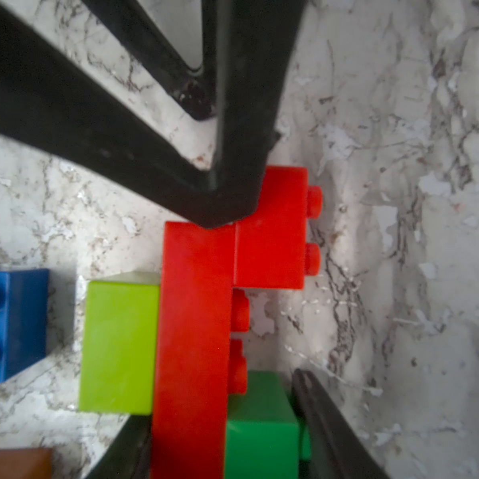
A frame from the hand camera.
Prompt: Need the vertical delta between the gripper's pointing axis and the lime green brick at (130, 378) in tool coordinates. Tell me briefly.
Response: Roughly 26 mm up.

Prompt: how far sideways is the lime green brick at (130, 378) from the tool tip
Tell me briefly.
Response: About 26 mm left.

